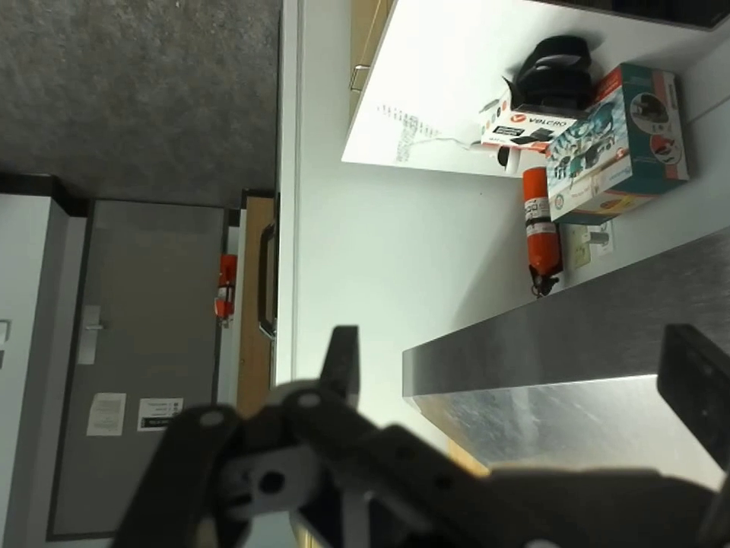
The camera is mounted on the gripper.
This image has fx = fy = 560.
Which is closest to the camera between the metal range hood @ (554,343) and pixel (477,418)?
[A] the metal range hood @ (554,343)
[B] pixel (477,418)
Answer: [A]
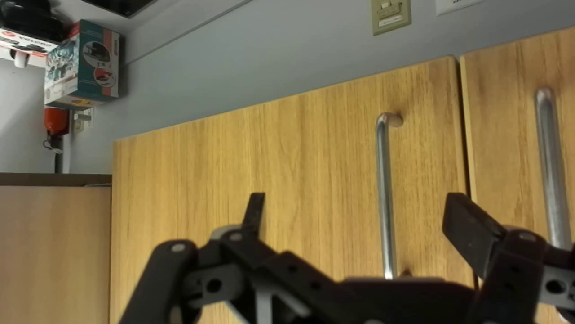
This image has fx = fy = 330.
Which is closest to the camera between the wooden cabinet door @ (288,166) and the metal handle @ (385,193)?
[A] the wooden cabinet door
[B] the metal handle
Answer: [B]
